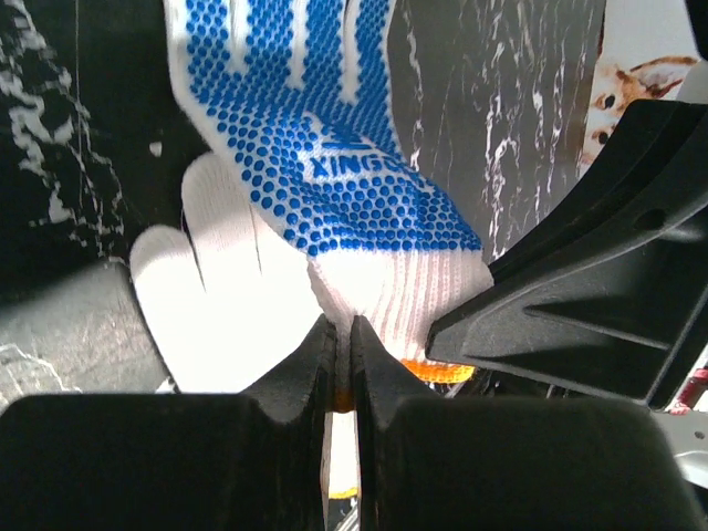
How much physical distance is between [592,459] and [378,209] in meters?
0.12

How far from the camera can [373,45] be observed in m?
0.20

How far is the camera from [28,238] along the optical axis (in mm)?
127

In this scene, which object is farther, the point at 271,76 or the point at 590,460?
the point at 271,76

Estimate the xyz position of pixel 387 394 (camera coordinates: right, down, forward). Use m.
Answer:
(0.008, 0.023, 0.079)

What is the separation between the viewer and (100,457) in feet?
0.10

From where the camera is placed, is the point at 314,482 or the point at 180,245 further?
the point at 180,245

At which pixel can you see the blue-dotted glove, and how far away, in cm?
(331, 165), 13.9 cm

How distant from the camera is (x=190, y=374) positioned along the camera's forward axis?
0.598 ft

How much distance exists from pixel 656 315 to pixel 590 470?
144 millimetres

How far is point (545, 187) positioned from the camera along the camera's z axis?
477 millimetres

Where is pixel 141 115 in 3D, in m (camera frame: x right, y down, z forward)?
(-0.068, -0.051, 0.142)

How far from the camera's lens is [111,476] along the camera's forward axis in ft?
0.10

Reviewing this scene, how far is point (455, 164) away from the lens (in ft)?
1.01

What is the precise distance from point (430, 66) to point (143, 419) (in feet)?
0.88

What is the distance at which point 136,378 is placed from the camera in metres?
0.17

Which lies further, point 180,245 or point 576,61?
point 576,61
